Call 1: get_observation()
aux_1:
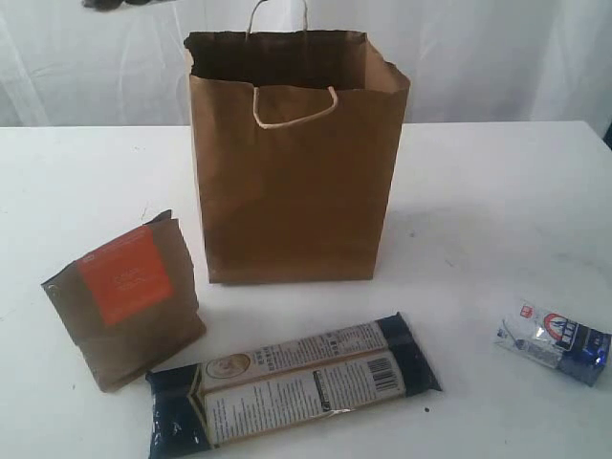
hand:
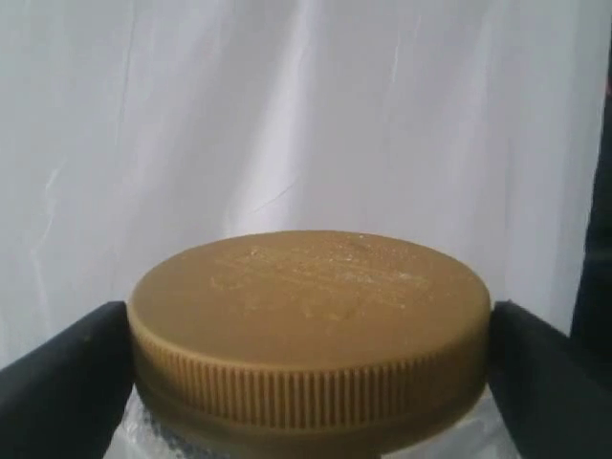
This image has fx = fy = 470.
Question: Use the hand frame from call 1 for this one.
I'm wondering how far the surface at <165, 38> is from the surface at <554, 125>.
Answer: 55.2 cm

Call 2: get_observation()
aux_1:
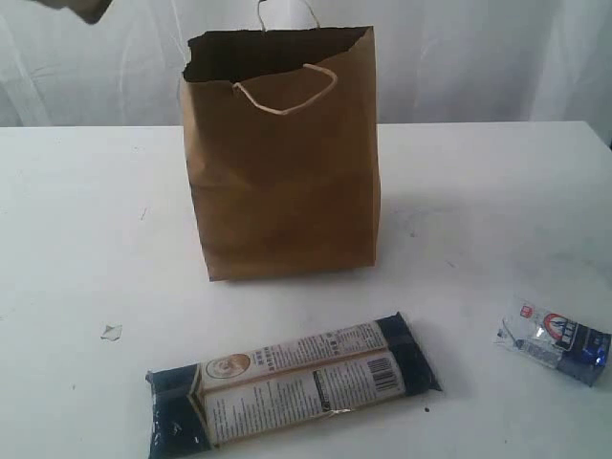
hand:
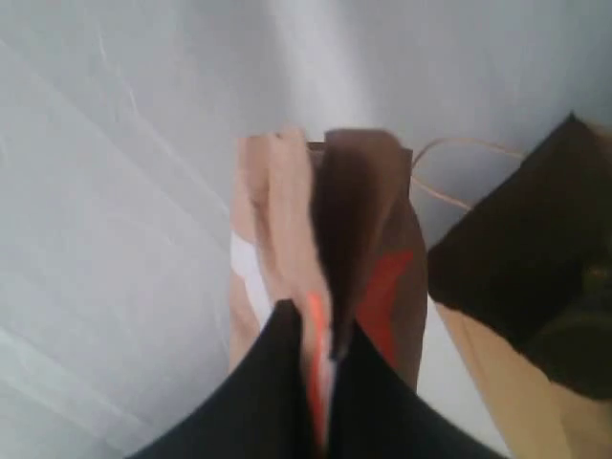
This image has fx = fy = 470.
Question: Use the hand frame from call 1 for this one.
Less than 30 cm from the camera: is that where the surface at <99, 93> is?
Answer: no

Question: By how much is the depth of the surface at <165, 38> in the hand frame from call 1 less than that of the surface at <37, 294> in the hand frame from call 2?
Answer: 10.9 cm

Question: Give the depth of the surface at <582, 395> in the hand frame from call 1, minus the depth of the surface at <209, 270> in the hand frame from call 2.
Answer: -63.1 cm

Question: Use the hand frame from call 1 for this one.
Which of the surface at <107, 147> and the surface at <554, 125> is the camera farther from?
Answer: the surface at <554, 125>

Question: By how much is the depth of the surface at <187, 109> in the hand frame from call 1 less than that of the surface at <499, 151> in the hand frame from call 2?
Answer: 22.9 cm

